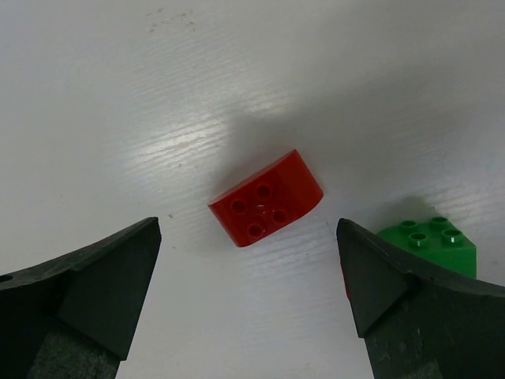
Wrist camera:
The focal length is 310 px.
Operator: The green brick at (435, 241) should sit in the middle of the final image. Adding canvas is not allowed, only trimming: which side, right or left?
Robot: Left.
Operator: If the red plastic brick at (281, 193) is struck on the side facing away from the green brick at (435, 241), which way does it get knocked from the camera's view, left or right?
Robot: Right.
